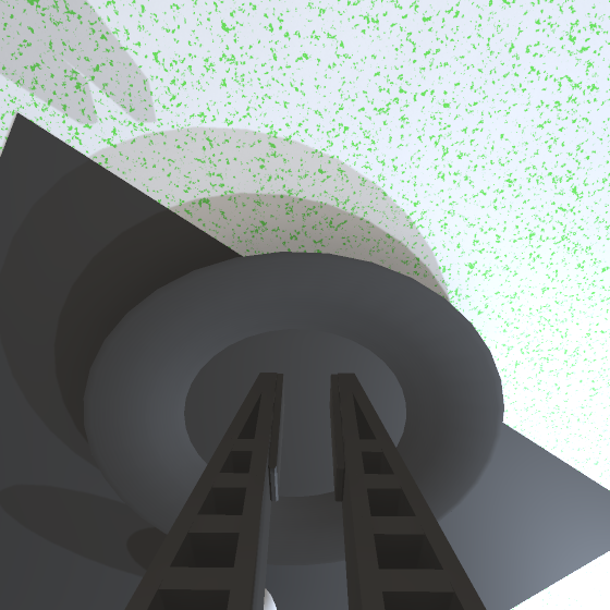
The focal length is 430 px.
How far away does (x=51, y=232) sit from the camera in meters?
0.17

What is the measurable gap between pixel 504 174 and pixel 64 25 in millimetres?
162

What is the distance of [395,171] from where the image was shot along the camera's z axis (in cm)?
16.6

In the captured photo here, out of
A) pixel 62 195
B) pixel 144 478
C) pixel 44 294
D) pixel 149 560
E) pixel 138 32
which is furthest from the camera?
pixel 149 560

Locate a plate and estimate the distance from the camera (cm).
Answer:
[305, 336], 19.5 cm

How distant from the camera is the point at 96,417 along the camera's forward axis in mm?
198

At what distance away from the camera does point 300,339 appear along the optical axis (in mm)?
196

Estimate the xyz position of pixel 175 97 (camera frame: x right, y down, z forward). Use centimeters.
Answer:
(-4.5, -7.3, 15.2)

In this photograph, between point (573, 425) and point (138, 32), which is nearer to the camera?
point (138, 32)

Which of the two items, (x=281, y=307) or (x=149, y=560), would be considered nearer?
(x=281, y=307)

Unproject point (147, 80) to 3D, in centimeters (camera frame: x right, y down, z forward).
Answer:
(-5.4, -7.7, 14.9)

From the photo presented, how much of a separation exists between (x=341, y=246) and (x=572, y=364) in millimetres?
130

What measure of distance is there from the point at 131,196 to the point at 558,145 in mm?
163

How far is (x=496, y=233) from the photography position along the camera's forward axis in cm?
17.8

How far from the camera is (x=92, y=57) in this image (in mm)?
146

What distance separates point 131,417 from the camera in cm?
20.5

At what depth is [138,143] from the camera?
0.16 m

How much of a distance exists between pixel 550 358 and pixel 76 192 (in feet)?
0.72
